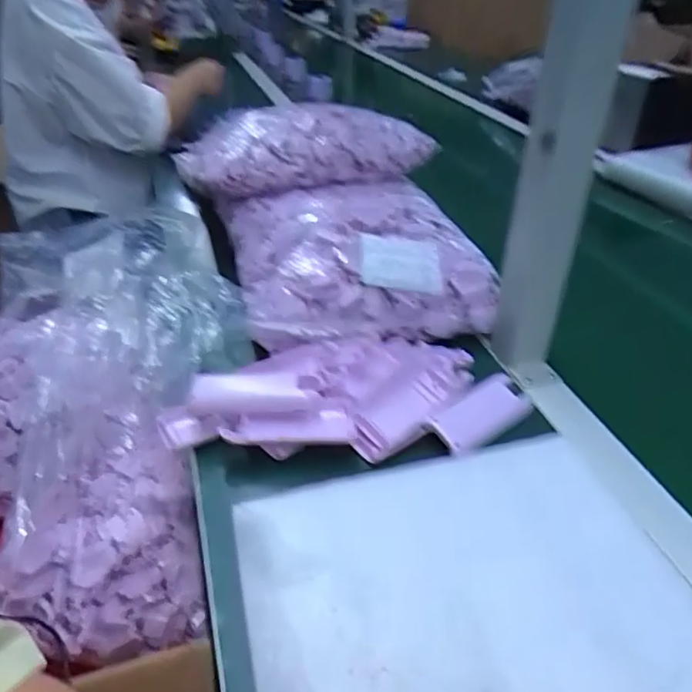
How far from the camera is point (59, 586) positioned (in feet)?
1.592

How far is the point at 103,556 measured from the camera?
48.6 centimetres

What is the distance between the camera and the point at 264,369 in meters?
0.507

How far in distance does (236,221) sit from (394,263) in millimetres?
248

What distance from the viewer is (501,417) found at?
0.495 metres

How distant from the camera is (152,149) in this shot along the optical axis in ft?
3.279

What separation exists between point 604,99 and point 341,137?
1.062 feet

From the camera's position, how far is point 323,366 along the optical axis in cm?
50.5

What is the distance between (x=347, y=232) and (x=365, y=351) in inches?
5.03

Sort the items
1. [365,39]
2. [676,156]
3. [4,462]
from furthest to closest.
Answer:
[365,39]
[676,156]
[4,462]

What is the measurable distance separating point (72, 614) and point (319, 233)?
0.391 metres

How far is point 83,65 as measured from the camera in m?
0.905

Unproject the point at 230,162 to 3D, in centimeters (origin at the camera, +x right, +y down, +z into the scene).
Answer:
(-13.0, -20.7, 65.4)

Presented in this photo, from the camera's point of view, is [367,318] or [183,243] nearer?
[367,318]

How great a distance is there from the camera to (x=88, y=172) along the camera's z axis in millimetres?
1036

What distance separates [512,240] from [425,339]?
0.408 feet

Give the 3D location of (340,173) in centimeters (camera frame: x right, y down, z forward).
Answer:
(-0.7, -20.7, 69.7)

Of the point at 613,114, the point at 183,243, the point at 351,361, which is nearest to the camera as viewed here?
the point at 351,361

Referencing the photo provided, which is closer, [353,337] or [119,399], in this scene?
[353,337]

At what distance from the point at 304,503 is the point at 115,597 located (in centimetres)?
19.8

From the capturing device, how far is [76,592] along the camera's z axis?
1.554ft

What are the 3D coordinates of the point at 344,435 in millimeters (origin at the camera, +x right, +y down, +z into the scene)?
(-1, 72, 464)

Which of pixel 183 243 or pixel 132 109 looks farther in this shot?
pixel 132 109
